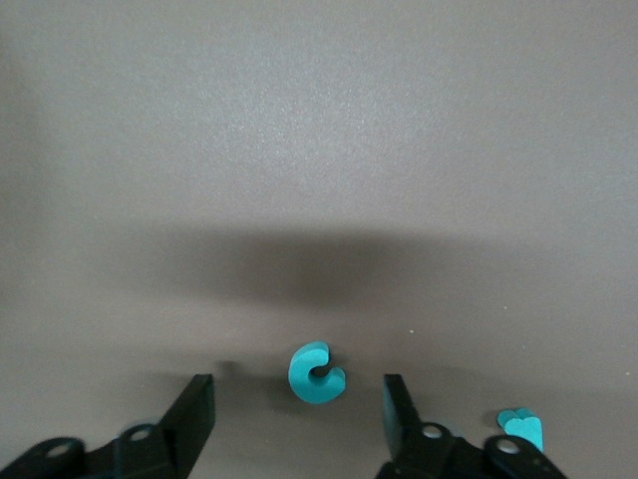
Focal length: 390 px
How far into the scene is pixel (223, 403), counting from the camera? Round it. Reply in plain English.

From the viewpoint of this photo, pixel (223, 403) is 17 cm away.

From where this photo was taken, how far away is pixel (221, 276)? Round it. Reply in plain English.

The range from the camera to pixel (221, 276) is 16 cm.

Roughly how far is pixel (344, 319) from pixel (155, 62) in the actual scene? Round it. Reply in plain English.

The estimated distance from pixel (155, 62) to pixel (344, 319) is 13 cm.

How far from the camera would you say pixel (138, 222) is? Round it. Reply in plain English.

The camera is separated from pixel (138, 222) by 16 cm.

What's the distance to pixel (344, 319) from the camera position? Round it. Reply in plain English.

From the lens, pixel (344, 319) is about 17 cm away.

